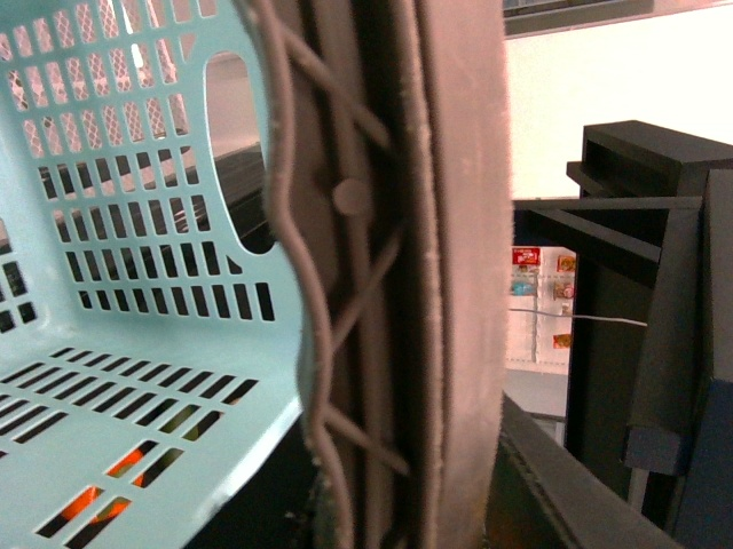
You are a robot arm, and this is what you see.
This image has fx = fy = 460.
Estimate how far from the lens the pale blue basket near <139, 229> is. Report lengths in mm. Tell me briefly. I'd estimate 288mm.
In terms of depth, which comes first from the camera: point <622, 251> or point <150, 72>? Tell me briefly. I'd say point <150, 72>.
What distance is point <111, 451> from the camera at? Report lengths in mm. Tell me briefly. 217mm or so.
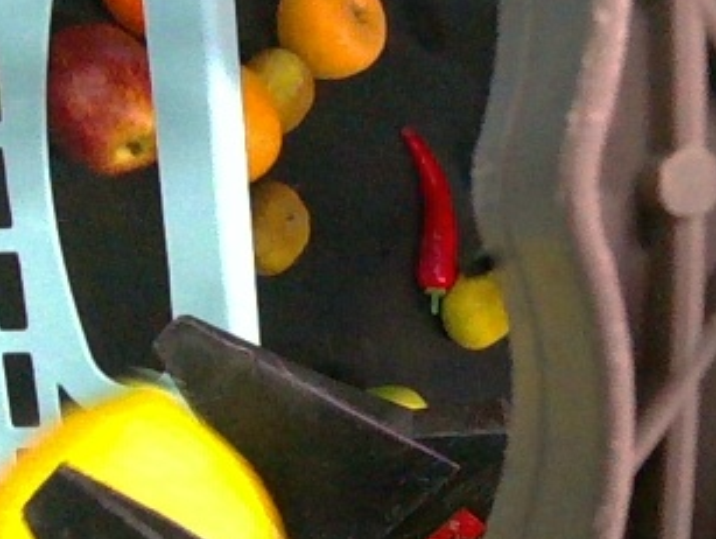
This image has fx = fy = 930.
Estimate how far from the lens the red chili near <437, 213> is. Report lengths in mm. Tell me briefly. I'd estimate 803mm.
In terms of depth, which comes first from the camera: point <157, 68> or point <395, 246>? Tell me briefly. I'd say point <157, 68>.
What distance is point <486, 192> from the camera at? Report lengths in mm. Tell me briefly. 65mm or so.
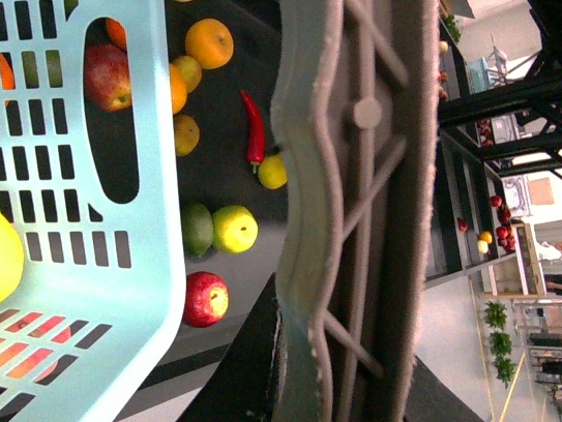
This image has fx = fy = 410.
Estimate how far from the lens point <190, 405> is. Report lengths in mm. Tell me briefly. I'd estimate 61mm.
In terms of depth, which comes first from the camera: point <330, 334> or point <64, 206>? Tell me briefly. I'd say point <330, 334>.
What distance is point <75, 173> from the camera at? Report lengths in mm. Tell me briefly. 252mm or so.
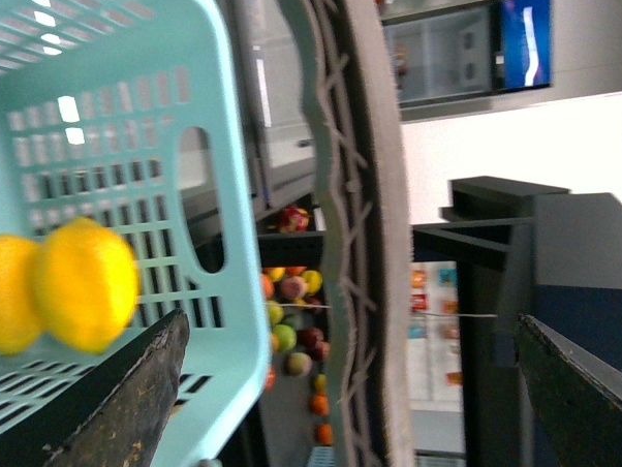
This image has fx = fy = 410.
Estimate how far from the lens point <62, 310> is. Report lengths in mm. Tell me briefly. I'd estimate 278mm.
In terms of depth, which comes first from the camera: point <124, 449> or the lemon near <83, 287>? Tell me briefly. I'd say point <124, 449>.
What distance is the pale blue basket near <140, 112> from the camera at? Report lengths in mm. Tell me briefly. 316mm or so.
